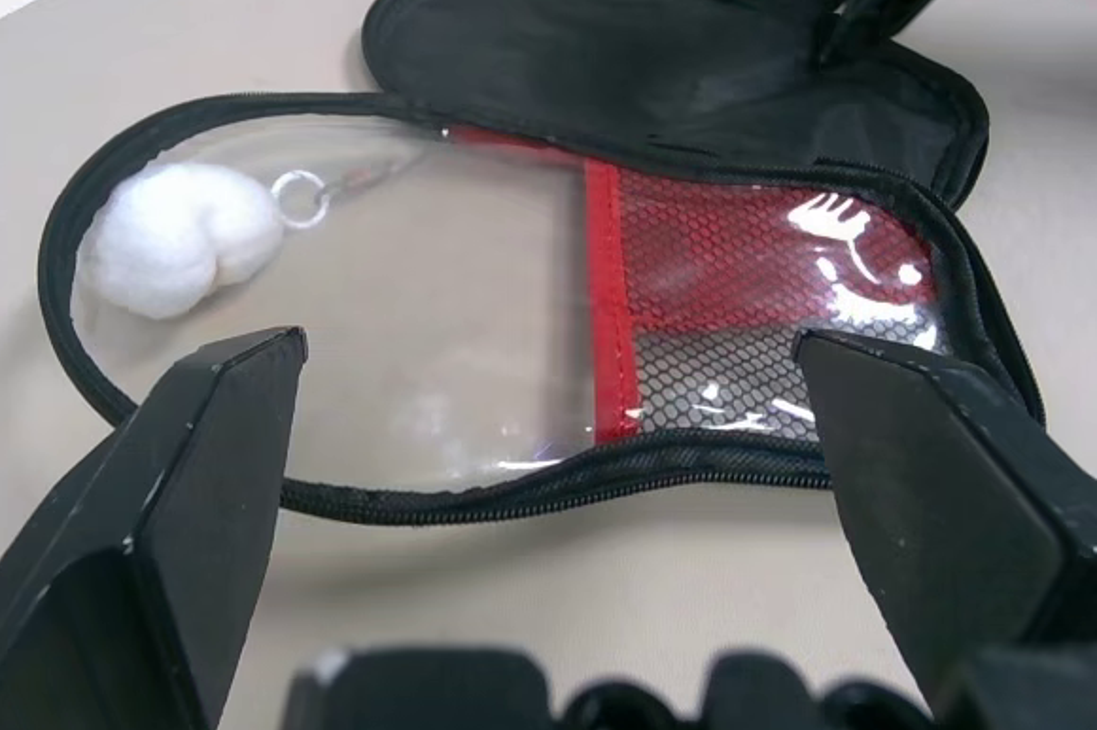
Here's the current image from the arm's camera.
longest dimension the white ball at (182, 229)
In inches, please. Around 2.1in long.
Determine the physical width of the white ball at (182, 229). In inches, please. It's about 1.5in across.
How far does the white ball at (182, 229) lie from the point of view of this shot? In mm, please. Somewhere near 197mm.
